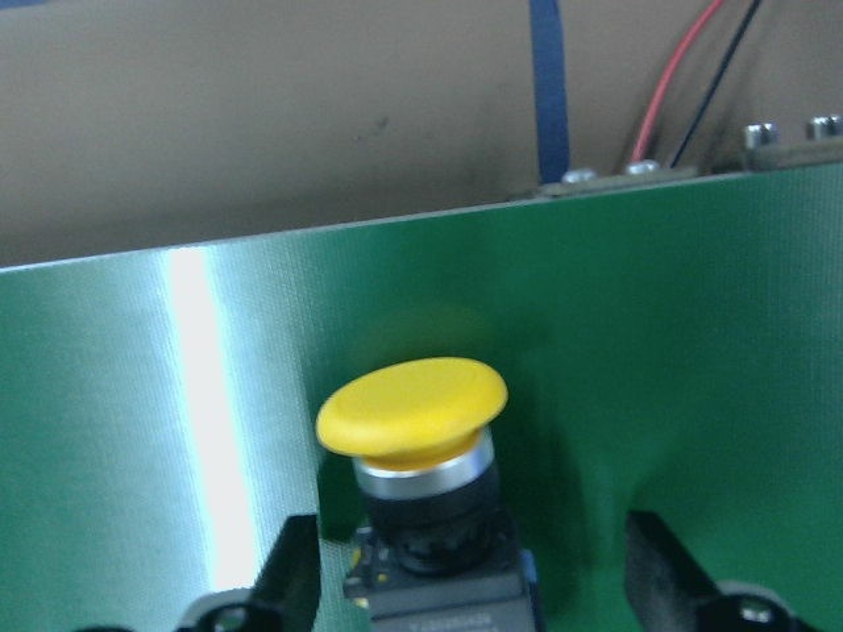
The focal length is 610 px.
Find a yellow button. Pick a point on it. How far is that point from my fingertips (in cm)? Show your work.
Where the fingertips would meet: at (469, 536), depth ≈ 16.0 cm
Yellow button: at (408, 415), depth ≈ 12.6 cm
Ahead = object depth − fingertip depth = 12.6 − 16.0 = -3.4 cm
Right of the fingertips ≈ -1.5 cm
Down from the fingertips ≈ -3.7 cm
Distance = √(ahead² + right² + down²) = √((-3.4)² + (-1.5)² + (-3.7)²) = 5.2 cm
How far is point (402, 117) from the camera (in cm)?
20.5
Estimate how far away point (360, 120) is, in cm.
20.5
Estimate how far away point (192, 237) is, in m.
0.21
